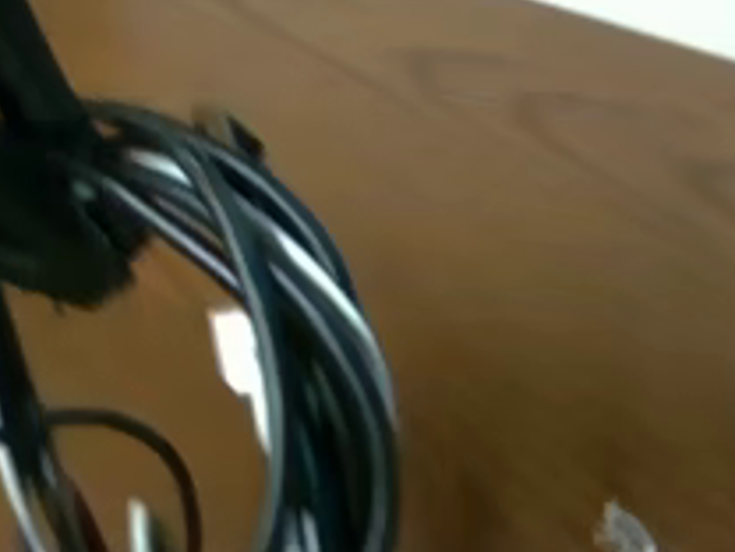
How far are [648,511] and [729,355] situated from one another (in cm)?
9.7

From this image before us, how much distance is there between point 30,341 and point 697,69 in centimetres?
42.1

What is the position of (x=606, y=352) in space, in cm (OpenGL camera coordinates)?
(10.4, -3.4, -55.0)

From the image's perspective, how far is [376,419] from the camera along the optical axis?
0.20 meters

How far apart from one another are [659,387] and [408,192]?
0.18 metres

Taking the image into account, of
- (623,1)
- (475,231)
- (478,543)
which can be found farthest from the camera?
(623,1)

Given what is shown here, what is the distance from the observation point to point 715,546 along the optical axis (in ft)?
1.54

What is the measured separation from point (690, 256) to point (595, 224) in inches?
1.91

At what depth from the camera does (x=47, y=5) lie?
87.0 centimetres

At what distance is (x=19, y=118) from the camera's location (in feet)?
0.67

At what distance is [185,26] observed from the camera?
821mm

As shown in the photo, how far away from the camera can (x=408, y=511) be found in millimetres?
488

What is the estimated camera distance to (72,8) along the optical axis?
860 mm

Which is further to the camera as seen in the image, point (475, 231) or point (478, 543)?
point (475, 231)

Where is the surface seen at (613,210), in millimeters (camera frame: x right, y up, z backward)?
(122, 34, -627)

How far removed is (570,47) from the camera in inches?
29.56

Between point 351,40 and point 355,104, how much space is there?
77 millimetres

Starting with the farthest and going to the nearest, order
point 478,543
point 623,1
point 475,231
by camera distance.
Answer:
point 623,1, point 475,231, point 478,543

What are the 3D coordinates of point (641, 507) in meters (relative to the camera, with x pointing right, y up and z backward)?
(0.105, -0.092, -0.484)

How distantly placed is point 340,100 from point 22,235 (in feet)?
1.74

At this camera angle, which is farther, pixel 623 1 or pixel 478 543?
pixel 623 1

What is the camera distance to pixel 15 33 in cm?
20.3
